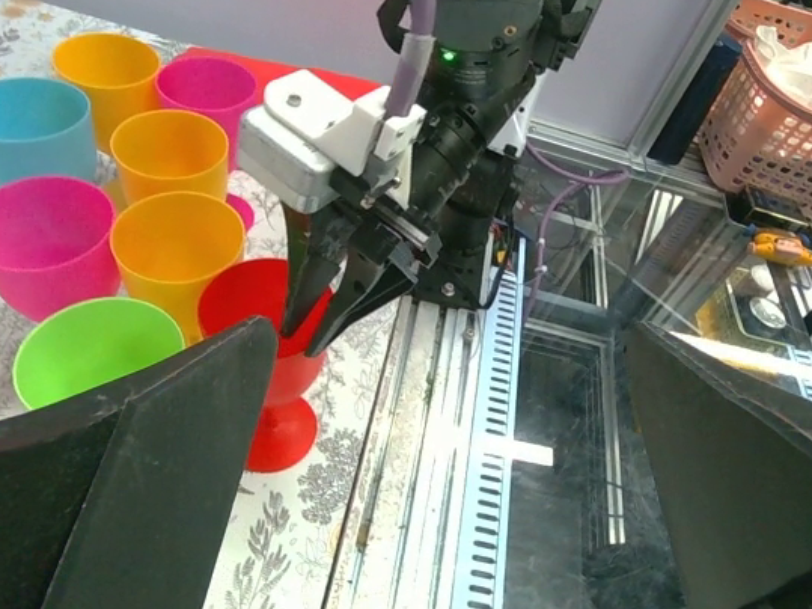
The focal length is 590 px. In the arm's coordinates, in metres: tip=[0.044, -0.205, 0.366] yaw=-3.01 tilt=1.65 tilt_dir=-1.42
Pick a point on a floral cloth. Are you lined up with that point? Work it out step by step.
Floral cloth: pixel (288, 513)
Where the gripper would land if lowered straight down: below the picture
Error right in the picture: about -0.038 m
Error up in the picture: about 0.081 m
Picture right, in the arm's axes = (cos(yaw), sin(yaw)) = (cos(-3.01), sin(-3.01)) = (-0.991, -0.131)
Picture up, in the arm's axes = (-sin(yaw), cos(yaw)) = (0.131, -0.991)
Move = error right * picture right + error up * picture up = -0.038 * (-0.991, -0.131) + 0.081 * (0.131, -0.991) = (0.048, -0.075) m
Target = tip + move = (0.044, -0.205) + (0.048, -0.075) = (0.092, -0.280) m
Distance to move = sqrt(0.048^2 + (-0.075)^2) = 0.089 m
Lined up (within 0.02 m)? 0.089 >= 0.02, so no
